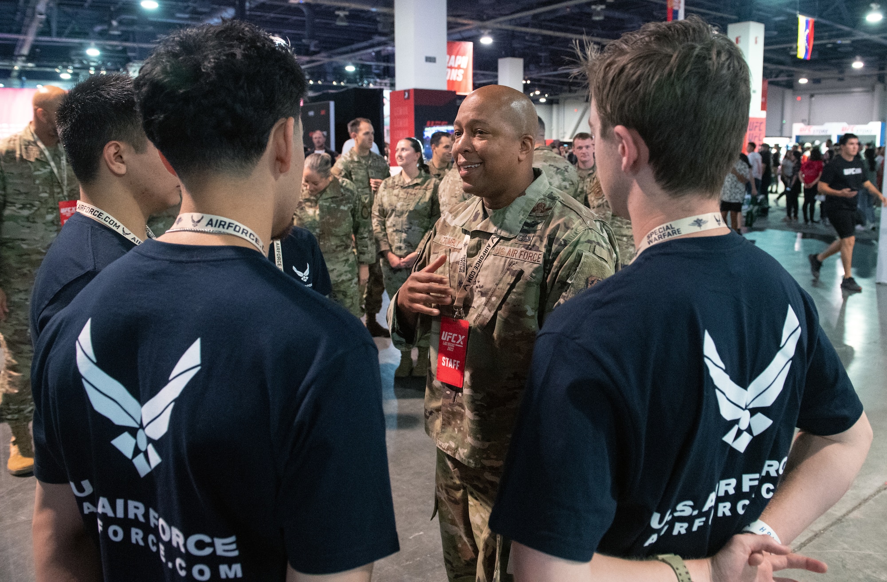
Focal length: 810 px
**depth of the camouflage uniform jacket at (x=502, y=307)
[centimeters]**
Approx. 181 centimeters

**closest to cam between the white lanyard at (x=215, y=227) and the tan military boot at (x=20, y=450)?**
The white lanyard

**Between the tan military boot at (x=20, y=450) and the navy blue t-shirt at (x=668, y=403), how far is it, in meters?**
Approx. 2.75 meters

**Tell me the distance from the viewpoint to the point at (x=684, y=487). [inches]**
Approx. 44 inches

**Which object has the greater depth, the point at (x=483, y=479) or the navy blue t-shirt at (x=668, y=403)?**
The point at (x=483, y=479)

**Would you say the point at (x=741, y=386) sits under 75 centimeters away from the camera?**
Nope

